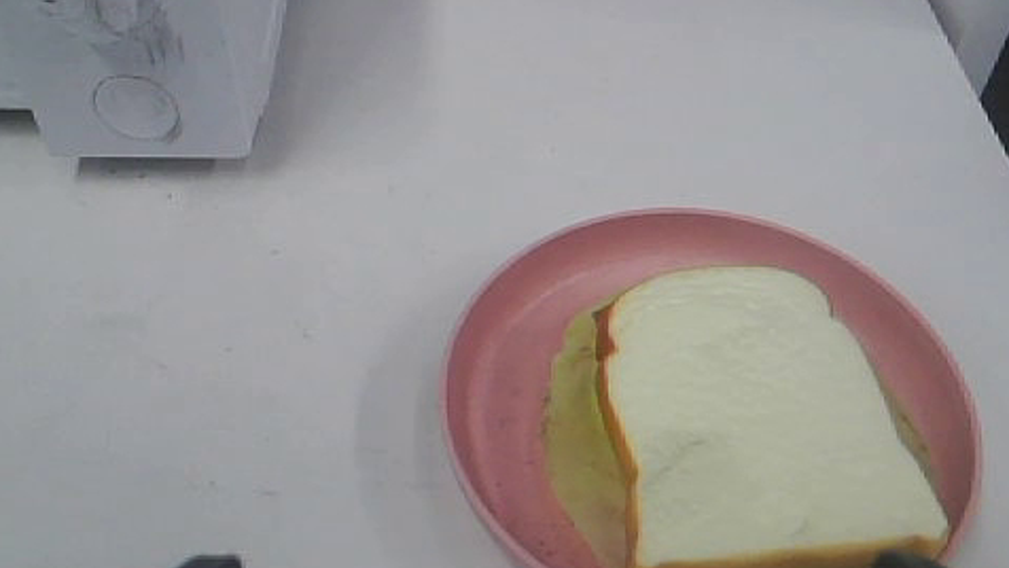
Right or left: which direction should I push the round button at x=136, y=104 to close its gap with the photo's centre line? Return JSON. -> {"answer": "right"}
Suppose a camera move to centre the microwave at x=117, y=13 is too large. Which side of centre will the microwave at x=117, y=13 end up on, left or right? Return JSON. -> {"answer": "right"}
